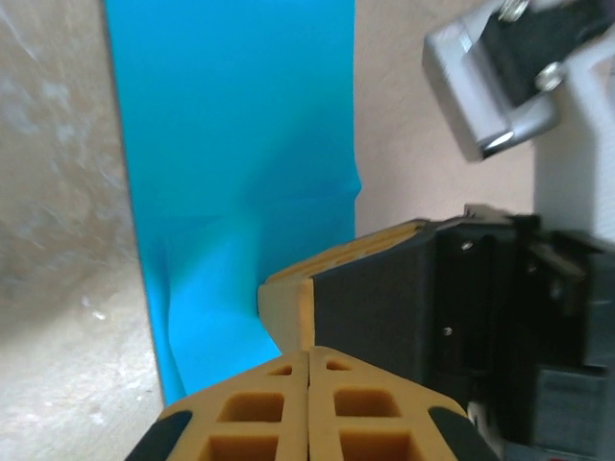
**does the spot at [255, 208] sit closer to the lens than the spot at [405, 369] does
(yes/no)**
no

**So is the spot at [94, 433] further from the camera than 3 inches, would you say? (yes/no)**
yes

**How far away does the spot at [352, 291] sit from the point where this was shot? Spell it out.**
four inches

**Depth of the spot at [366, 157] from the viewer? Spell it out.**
seven inches

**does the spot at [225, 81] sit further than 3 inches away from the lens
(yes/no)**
yes

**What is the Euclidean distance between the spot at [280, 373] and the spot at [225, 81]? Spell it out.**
four inches

